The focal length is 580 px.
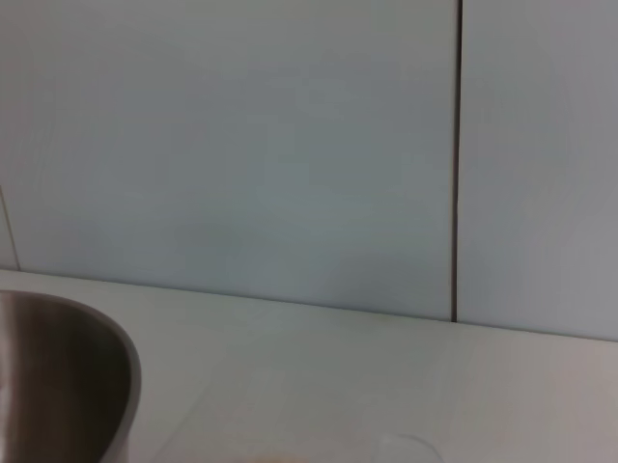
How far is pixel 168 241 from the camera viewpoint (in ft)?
1.56

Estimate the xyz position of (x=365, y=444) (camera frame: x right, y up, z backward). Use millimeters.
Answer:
(25, -105, -292)

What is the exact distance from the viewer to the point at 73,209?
50.0 centimetres

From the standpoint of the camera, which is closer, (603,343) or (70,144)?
(603,343)

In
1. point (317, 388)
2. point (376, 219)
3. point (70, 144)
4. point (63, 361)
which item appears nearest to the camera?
point (63, 361)

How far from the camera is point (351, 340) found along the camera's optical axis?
1.289ft

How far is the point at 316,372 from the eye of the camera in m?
0.36

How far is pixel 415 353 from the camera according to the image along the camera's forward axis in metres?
0.37

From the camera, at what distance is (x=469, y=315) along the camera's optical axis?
401 mm

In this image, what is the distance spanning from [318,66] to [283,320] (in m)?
0.18

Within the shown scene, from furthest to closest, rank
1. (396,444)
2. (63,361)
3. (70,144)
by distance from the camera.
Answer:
(70,144), (396,444), (63,361)

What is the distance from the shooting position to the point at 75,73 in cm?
44.7

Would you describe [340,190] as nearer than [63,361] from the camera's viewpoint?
No

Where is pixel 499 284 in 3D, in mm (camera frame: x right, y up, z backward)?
(120, -34, -384)

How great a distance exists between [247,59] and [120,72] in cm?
10.6

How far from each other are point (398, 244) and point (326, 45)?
0.455ft

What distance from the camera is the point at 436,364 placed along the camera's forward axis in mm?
359

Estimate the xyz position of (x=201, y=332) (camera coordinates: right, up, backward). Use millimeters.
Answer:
(-81, -71, -415)

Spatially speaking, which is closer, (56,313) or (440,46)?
(56,313)

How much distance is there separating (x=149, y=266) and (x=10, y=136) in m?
0.16

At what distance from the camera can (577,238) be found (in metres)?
0.35

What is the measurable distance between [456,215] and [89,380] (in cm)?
24.0

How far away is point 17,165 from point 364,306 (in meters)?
0.32
